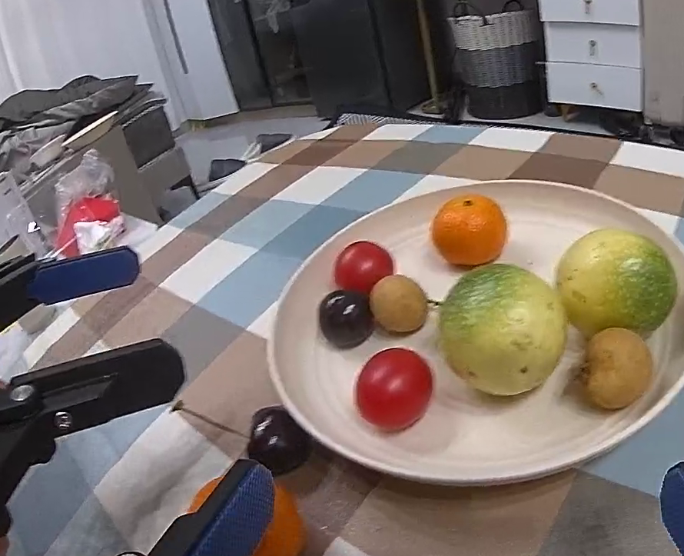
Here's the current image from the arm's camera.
The estimated depth of the spot at pixel column 283, row 23 from the camera is 2421 millimeters.
Comparing the spot at pixel column 605, row 166 and the spot at pixel column 627, row 110, the smaller distance from the camera belongs to the spot at pixel column 605, row 166.
The range from the camera to the spot at pixel column 503, row 357 is 163 millimeters.
Of the two, the spot at pixel column 422, row 274 and the spot at pixel column 585, row 433, the farther is the spot at pixel column 422, row 274.
